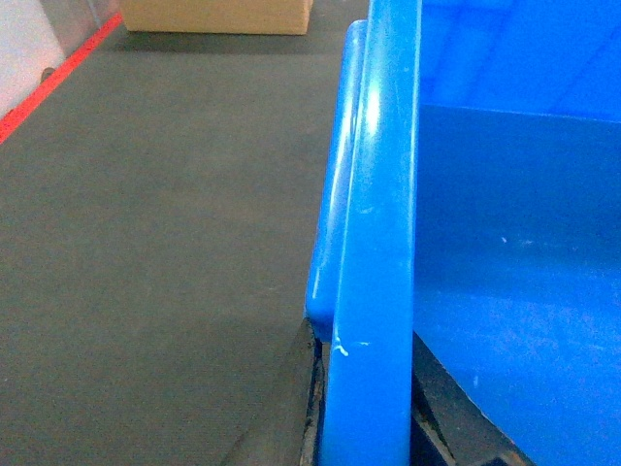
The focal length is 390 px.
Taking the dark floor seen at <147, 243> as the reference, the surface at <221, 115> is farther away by 23.5 centimetres.
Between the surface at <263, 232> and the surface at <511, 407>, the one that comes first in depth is the surface at <511, 407>.
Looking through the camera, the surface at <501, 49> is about 23.6 centimetres away.
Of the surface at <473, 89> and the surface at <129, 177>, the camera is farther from the surface at <129, 177>.
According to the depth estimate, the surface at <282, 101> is 77.3 centimetres from the camera.
